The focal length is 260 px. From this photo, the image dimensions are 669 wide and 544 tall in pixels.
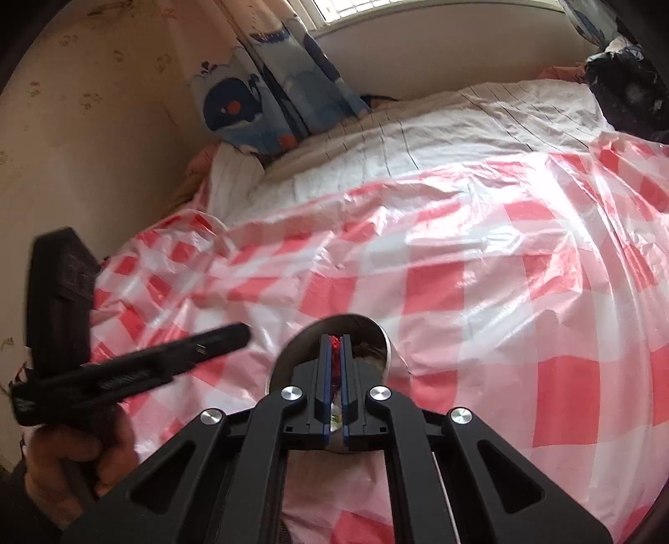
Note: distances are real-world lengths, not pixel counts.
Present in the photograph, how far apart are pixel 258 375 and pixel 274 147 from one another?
80.1cm

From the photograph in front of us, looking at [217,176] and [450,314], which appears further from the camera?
[217,176]

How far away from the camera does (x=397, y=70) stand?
0.666m

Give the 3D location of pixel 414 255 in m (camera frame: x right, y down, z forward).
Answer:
(0.080, -0.026, 0.254)

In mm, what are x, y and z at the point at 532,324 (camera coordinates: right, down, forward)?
(133, 29, 137)

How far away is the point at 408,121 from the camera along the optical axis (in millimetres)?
566

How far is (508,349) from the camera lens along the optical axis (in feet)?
0.450

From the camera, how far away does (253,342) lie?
0.822 ft

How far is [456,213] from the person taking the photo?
27.2cm

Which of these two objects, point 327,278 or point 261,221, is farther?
point 261,221

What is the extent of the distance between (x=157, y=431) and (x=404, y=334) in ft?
0.984

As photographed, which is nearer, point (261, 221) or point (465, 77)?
point (261, 221)

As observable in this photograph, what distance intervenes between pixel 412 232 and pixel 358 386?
0.229m

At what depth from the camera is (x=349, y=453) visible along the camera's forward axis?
155 millimetres

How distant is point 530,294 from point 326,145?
0.671 metres

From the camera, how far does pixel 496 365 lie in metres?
0.136

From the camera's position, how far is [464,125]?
46.5cm

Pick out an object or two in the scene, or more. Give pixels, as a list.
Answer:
- red bracelet (335, 360)
